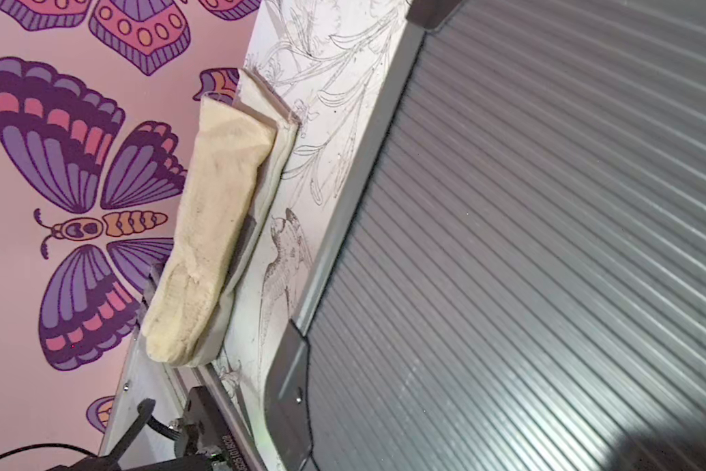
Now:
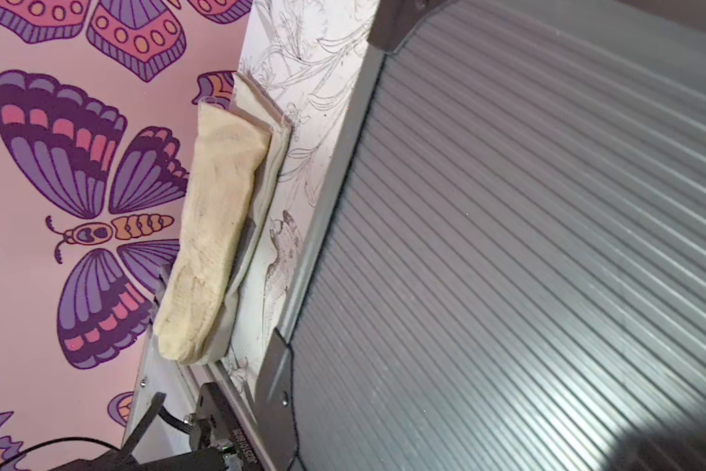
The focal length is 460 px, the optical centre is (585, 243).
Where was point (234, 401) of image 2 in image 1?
[224, 405]
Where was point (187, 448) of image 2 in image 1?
[171, 455]
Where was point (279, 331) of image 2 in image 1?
[295, 323]
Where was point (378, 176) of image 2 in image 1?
[413, 157]
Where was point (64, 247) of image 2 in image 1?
[51, 242]
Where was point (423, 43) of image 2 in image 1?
[469, 19]
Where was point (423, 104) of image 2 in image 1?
[467, 82]
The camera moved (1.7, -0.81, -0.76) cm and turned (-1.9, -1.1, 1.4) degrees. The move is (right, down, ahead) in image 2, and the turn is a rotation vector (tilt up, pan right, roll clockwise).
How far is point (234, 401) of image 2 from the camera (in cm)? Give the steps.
Match in image 1: (224, 405)
Lens distortion: small, but non-square pixels can throw off triangulation
Depth by eye ≈ 43.8 cm
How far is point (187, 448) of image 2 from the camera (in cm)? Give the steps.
Match in image 1: (171, 455)
Lens distortion: small, but non-square pixels can throw off triangulation
Depth by eye ≈ 45.0 cm
